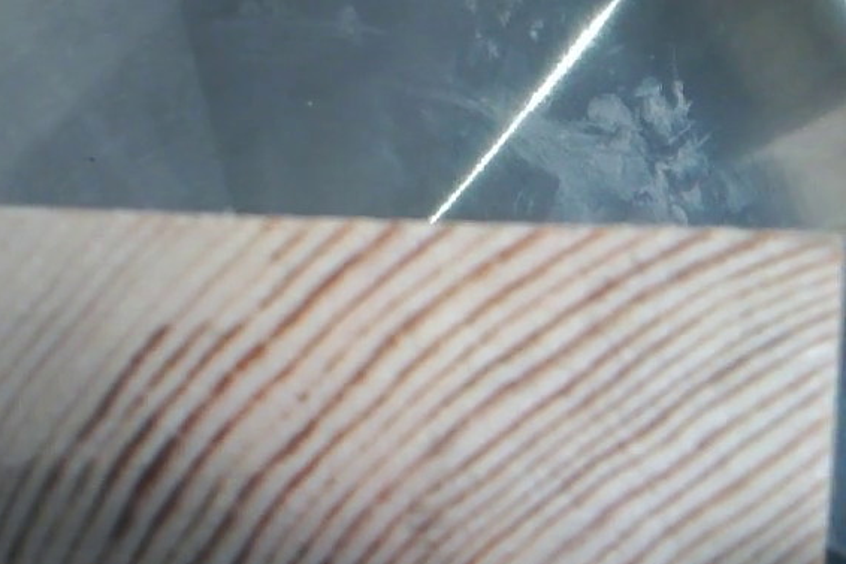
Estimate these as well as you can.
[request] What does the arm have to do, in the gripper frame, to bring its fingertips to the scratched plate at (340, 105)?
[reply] Left: 0.6 cm; up: 6.4 cm; forward: 4.9 cm.
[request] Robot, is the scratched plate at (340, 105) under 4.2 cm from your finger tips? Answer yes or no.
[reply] No.
